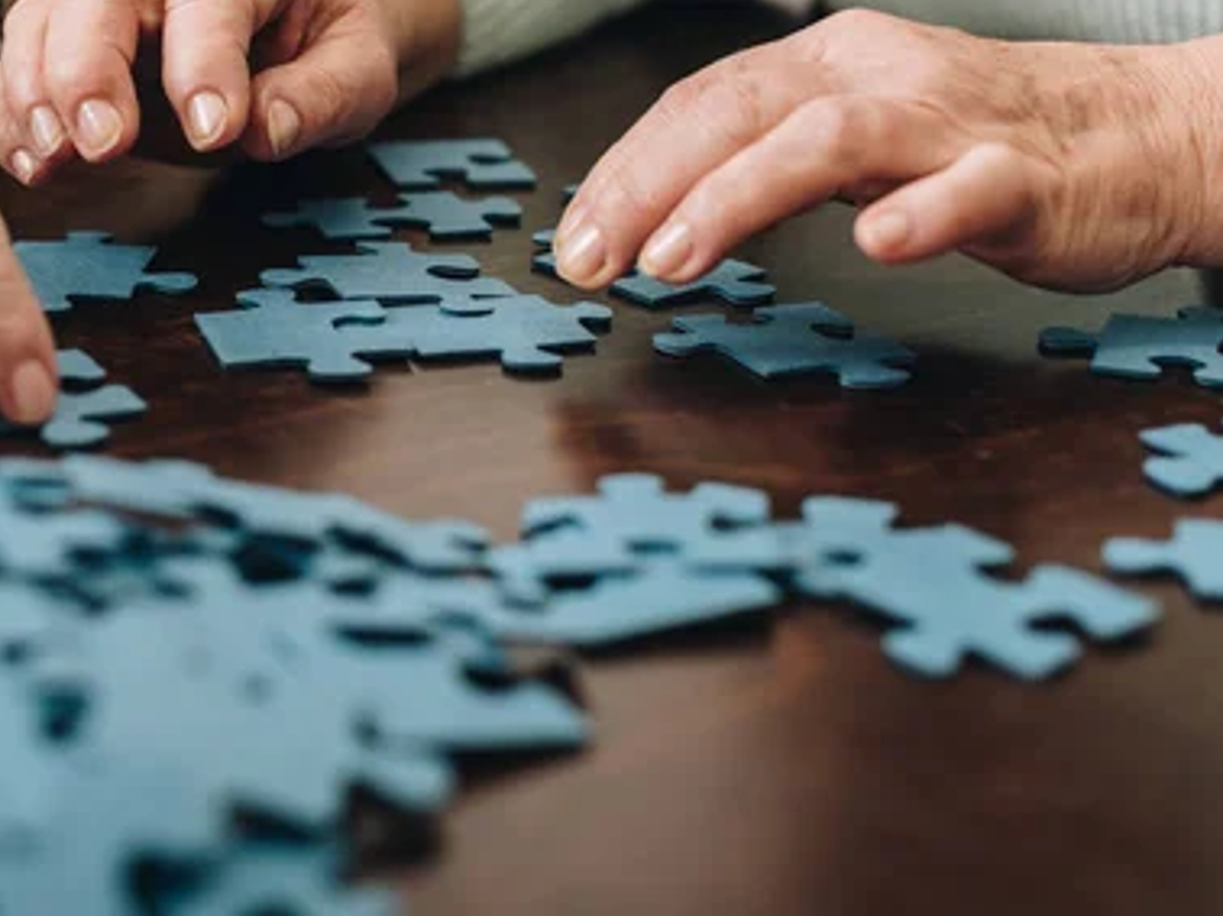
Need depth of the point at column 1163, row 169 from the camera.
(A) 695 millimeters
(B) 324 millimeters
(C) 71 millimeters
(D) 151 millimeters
A
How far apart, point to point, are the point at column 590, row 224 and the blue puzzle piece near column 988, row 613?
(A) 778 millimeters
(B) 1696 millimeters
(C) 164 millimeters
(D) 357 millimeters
C
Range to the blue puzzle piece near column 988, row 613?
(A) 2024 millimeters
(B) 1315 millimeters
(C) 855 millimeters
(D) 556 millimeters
D
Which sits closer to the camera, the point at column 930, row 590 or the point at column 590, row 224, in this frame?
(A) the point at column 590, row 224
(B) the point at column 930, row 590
B
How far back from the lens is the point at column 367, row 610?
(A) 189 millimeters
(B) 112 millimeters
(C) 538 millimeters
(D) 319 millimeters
C
